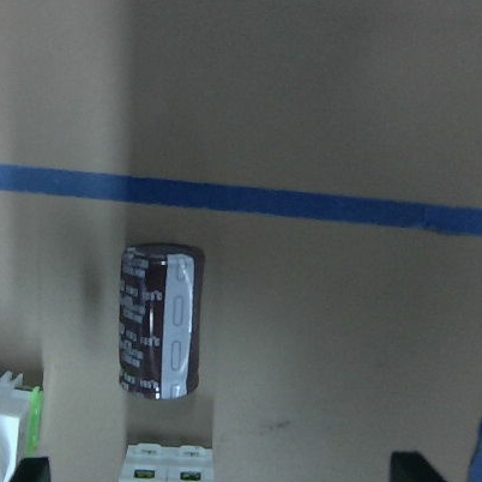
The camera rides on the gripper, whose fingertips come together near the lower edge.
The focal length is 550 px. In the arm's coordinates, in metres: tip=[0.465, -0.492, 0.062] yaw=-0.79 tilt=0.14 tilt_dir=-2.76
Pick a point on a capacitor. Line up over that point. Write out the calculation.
Capacitor: pixel (162, 275)
Spot straight below the gripper: (211, 371)
Offset right in the picture ≈ -0.016 m
Offset up in the picture ≈ 0.049 m
Picture right, in the arm's axes = (cos(yaw), sin(yaw)) = (cos(-0.79), sin(-0.79)) = (0.704, -0.710)
Picture up, in the arm's axes = (-sin(yaw), cos(yaw)) = (0.710, 0.704)
Move = offset right · picture right + offset up · picture up = -0.016 · (0.704, -0.710) + 0.049 · (0.710, 0.704) = (0.024, 0.046) m
Goal = tip + move = (0.465, -0.492) + (0.024, 0.046) = (0.489, -0.446) m
Distance to move = √(0.024² + 0.046²) = 0.052 m
Lined up to begin with (within 0.02 m)? 0.052 ≥ 0.02, so no
